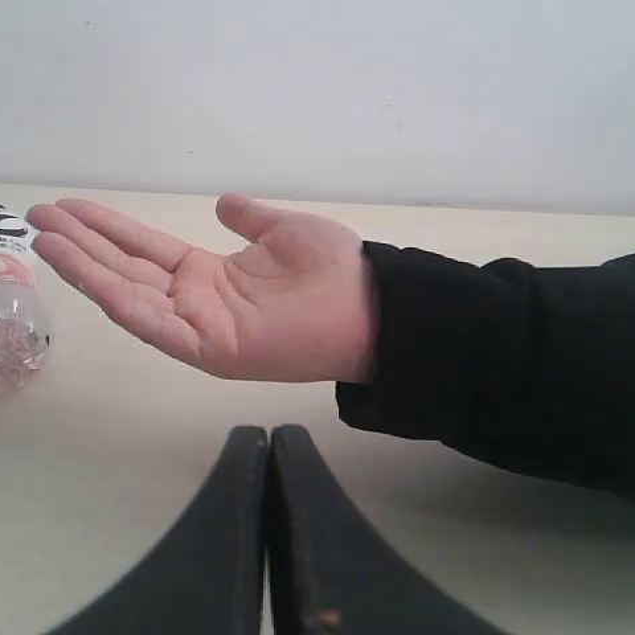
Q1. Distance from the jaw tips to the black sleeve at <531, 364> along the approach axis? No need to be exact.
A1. 13cm

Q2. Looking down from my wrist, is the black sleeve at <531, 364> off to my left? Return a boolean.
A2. False

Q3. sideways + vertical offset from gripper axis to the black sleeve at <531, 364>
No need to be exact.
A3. 10cm right / 4cm down

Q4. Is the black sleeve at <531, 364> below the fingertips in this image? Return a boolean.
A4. False

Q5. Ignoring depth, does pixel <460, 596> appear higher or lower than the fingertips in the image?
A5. Lower

